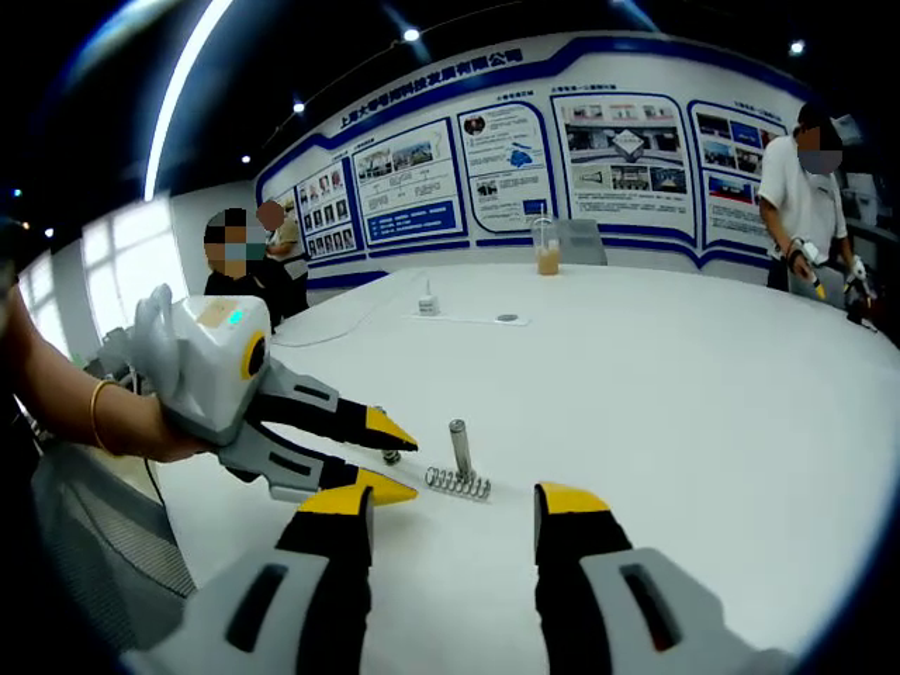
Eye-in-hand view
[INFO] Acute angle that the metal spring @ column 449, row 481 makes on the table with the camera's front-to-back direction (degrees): 63 deg
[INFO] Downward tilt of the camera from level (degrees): 22 deg
